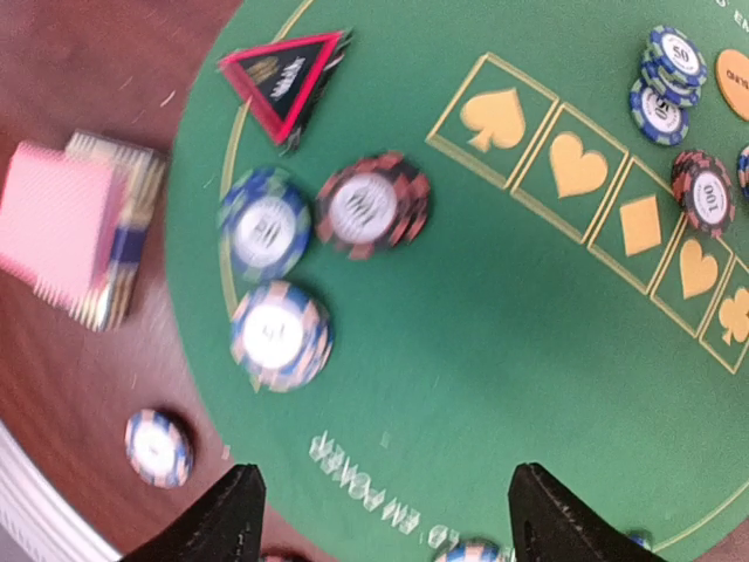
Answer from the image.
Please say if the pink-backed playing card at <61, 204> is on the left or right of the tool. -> left
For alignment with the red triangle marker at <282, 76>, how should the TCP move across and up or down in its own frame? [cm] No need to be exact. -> 5 cm to the left, 11 cm up
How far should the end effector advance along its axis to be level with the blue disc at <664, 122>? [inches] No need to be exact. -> approx. 5 in
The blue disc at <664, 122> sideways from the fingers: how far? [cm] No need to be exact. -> 15 cm to the right
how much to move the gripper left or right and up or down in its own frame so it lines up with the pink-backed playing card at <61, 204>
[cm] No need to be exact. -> 16 cm to the left, 6 cm up
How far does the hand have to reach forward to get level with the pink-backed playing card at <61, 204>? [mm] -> approx. 92 mm
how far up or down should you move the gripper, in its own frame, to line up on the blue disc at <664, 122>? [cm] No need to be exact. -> 10 cm up
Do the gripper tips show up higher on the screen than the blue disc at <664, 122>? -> no
